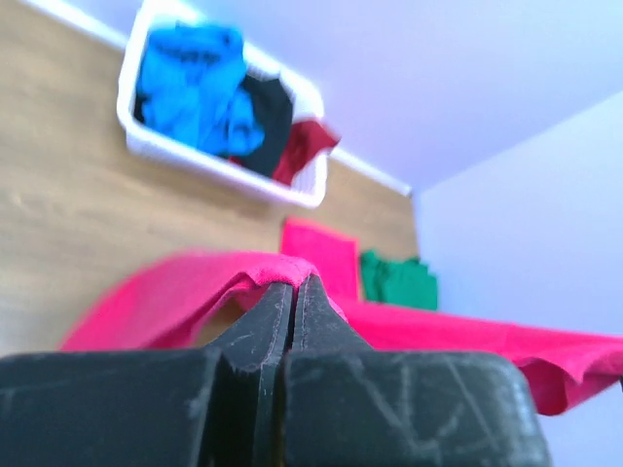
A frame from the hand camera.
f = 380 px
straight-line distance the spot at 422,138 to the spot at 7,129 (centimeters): 77.3
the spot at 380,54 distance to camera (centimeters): 67.8
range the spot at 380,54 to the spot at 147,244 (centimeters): 50.9
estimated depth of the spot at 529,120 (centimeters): 83.1
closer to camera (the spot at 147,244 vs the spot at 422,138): spot at 147,244
